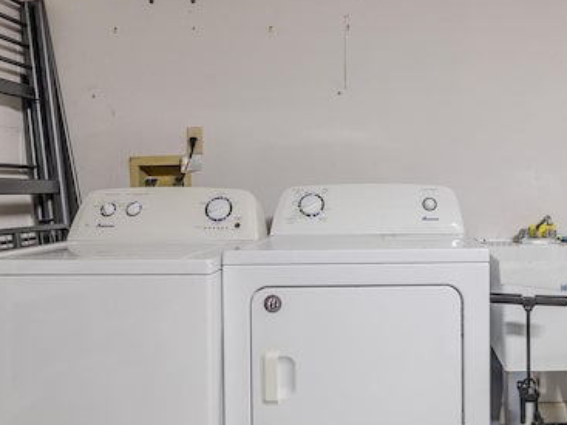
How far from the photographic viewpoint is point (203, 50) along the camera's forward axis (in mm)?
2210

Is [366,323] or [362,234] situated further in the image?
[362,234]

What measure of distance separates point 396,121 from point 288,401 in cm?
125

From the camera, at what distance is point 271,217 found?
2167mm

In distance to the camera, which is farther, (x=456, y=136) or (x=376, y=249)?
(x=456, y=136)

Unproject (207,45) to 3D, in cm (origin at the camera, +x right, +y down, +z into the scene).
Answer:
(-31, -72, 221)

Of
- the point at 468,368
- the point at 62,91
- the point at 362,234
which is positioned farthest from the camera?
the point at 62,91

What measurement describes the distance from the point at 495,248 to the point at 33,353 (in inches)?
60.4

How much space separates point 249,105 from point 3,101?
963mm

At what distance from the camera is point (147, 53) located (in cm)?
225

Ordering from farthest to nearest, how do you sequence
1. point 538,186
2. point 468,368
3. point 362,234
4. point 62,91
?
point 62,91 > point 538,186 > point 362,234 > point 468,368

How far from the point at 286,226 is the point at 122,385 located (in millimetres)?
708

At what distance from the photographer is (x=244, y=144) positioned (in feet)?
7.20

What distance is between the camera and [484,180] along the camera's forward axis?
6.61ft

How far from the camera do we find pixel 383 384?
1.25 m

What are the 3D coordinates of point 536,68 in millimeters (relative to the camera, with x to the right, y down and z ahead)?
(1064, -606, 1956)

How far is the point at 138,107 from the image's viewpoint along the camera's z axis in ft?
7.45

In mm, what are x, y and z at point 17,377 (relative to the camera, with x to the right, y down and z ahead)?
(-618, 390, 1328)

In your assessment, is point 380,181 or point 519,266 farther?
point 380,181

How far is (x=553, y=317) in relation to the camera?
1354 mm

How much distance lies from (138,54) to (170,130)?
1.16 feet

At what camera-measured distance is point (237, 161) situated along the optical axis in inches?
86.8

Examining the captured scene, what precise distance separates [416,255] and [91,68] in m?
1.72
